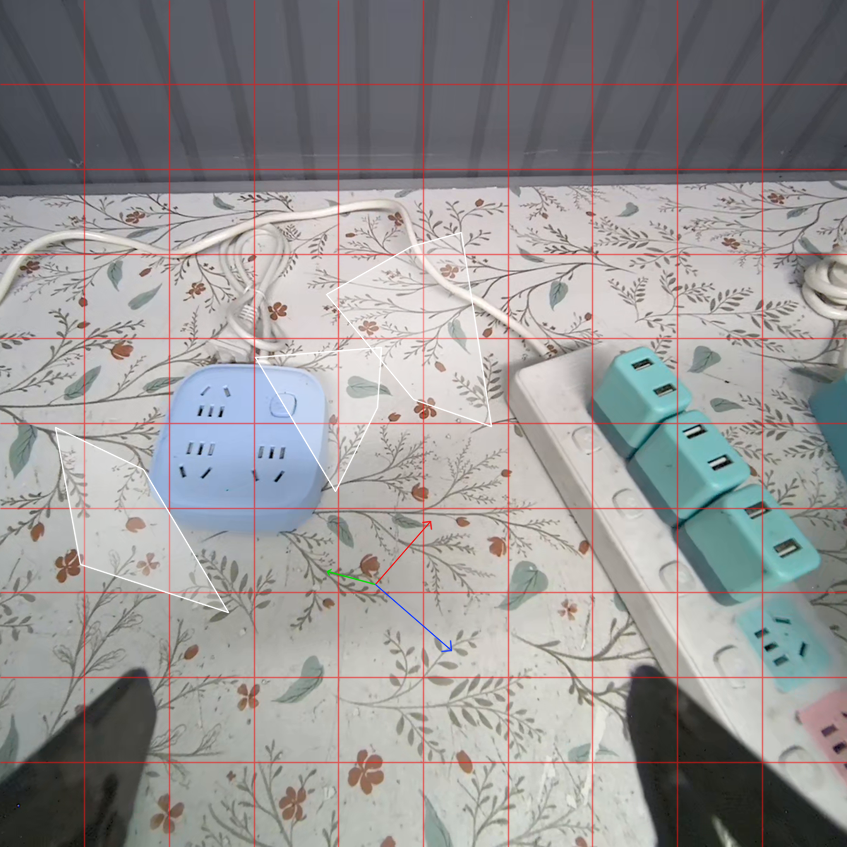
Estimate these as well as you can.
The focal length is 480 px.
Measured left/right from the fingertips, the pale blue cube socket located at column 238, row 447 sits nine centimetres left.
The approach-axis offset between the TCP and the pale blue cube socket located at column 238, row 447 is nineteen centimetres.
